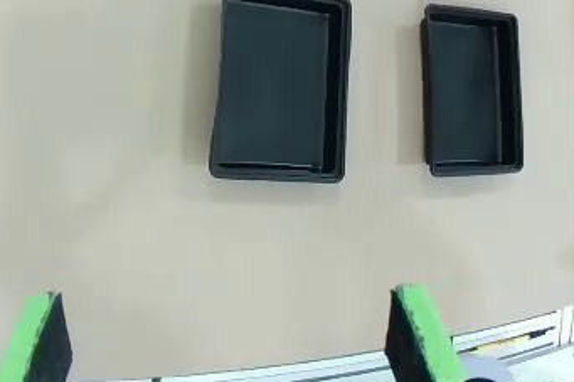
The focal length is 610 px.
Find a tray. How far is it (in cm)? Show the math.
Position in the image: (285, 39)
Opposite edges: (219, 79), (345, 84)
Apparent span = sqrt((345 - 219)^2 + (84 - 79)^2) = 126 px
Actual span ≈ 12.8 cm
Depth = focal length * actual span / apparent span = 610 * 12.8 / 126 = 62.0 cm
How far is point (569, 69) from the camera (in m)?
0.730
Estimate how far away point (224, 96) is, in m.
0.592
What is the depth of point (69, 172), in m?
0.551
